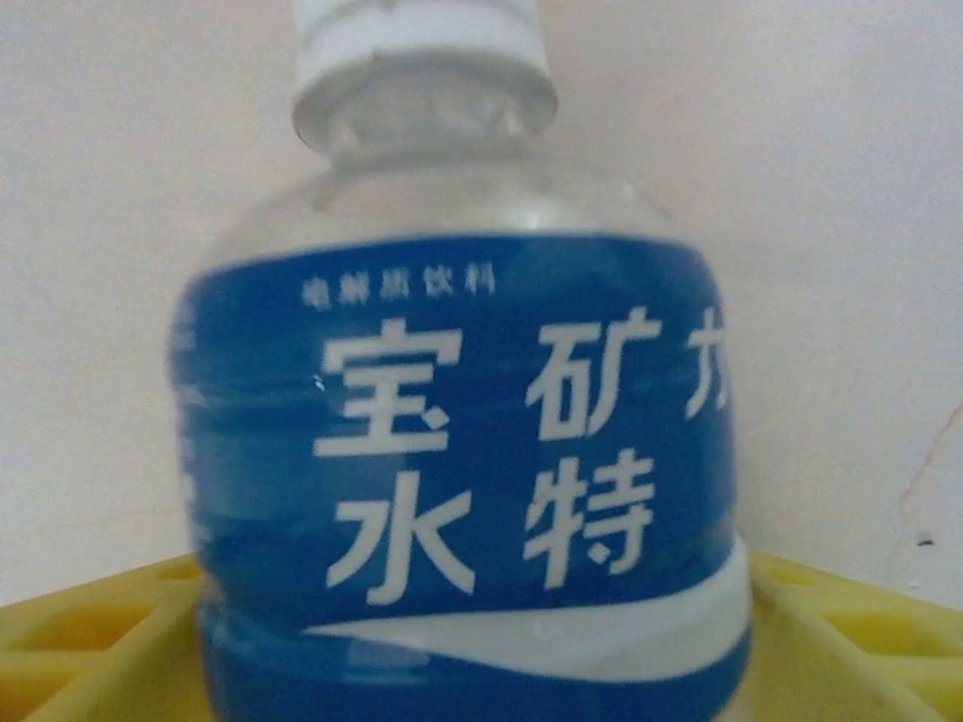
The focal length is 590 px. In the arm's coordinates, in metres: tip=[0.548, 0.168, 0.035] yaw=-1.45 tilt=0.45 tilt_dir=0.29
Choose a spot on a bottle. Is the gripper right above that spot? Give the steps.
Bottle: pixel (449, 376)
Where the gripper would land: (487, 572)
Offset right in the picture ≈ -0.001 m
Offset up in the picture ≈ 0.032 m
Picture right, in the arm's axes = (cos(yaw), sin(yaw)) = (cos(-1.45), sin(-1.45)) = (0.121, -0.993)
Picture up, in the arm's axes = (-sin(yaw), cos(yaw)) = (0.993, 0.121)
Move = offset right × picture right + offset up × picture up = -0.001 × (0.121, -0.993) + 0.032 × (0.993, 0.121) = (0.032, 0.005) m
Goal = tip + move = (0.548, 0.168) + (0.032, 0.005) = (0.580, 0.173) m
Length of the move = √(0.032² + 0.005²) = 0.032 m
Lined up (within 0.02 m)? 0.032 ≥ 0.02, so no
